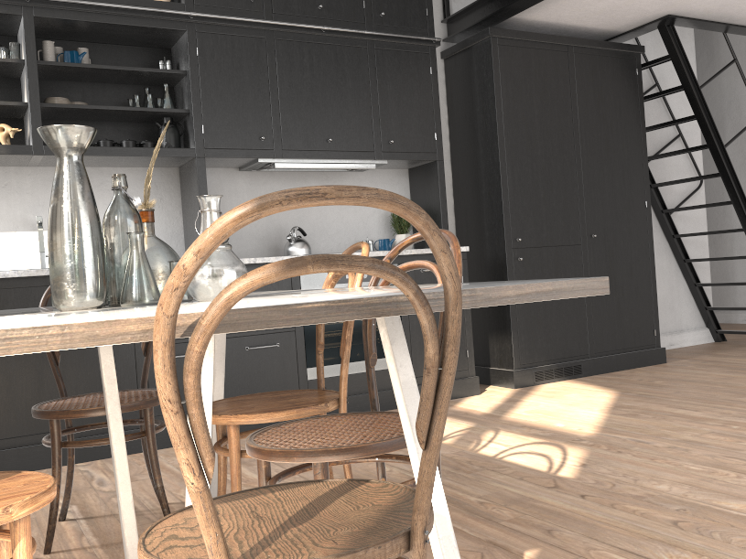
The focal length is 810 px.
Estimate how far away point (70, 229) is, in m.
1.659
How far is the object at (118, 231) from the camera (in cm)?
186.0
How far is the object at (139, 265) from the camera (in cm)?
174.3
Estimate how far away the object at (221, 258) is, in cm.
170.2
